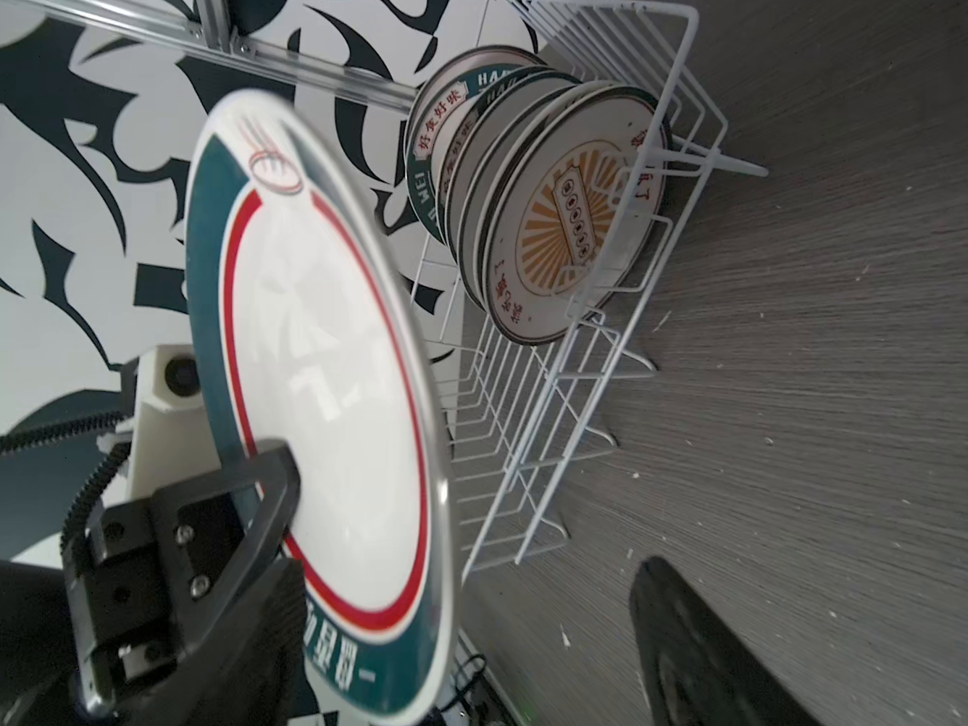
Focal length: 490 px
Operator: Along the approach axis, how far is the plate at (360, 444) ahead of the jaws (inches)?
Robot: 2.0
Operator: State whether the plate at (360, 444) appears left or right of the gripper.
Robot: left
